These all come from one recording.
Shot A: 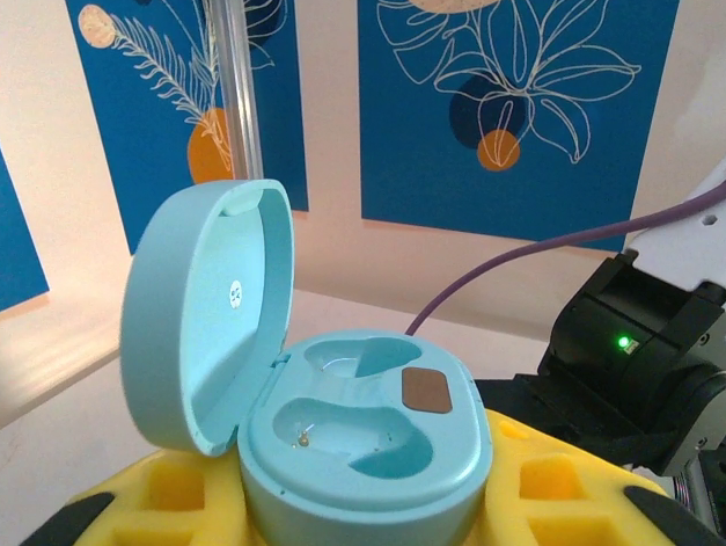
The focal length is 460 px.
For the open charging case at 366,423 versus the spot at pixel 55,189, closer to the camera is the open charging case at 366,423.
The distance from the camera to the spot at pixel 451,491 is 60 millimeters.
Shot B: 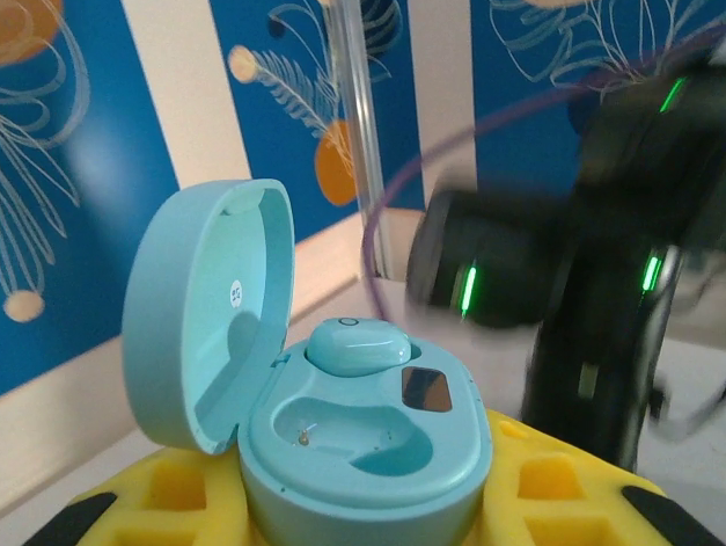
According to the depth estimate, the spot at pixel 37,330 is 531 millimeters from the camera.
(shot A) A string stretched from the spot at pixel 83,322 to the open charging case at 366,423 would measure 682 millimeters.
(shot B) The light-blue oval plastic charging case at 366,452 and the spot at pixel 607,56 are 717 millimeters apart.
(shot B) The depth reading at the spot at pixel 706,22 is 543 millimeters.
